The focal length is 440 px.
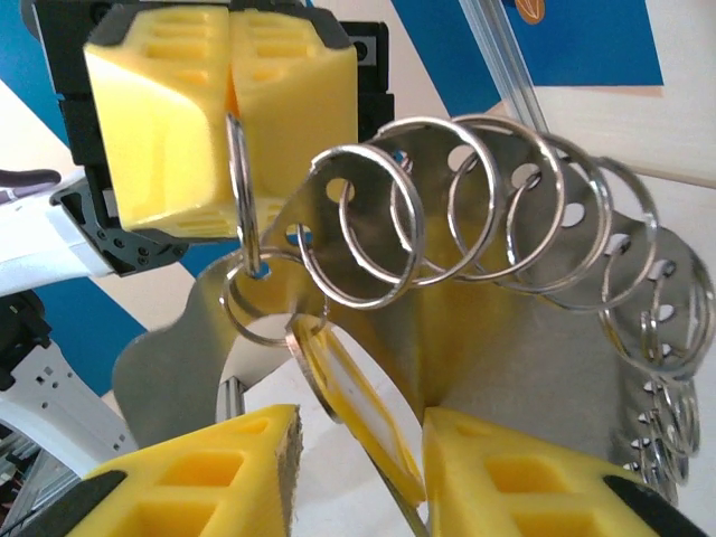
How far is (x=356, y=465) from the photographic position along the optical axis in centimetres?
52.2

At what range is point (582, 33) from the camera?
584 mm

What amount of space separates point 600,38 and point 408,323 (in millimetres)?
644

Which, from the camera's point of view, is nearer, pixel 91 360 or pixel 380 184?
pixel 380 184

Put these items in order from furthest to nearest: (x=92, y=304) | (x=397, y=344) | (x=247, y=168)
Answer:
(x=92, y=304) → (x=397, y=344) → (x=247, y=168)

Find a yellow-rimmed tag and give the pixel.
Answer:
[359,408]

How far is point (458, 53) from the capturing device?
72.9 cm

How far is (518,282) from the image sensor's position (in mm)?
92

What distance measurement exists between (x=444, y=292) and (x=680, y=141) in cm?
63.5

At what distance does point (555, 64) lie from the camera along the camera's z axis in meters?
0.67

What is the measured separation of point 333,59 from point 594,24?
629 millimetres

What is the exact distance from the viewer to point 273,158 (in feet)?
0.23

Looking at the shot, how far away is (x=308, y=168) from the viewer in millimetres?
77

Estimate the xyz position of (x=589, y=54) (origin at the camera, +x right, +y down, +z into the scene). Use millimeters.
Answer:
(321, -294, 598)

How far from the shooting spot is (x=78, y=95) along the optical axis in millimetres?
124

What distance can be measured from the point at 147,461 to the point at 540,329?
3.24 inches

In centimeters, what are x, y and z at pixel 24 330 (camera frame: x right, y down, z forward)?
(-29.0, 5.4, 38.0)

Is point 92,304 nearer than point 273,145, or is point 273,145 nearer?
point 273,145
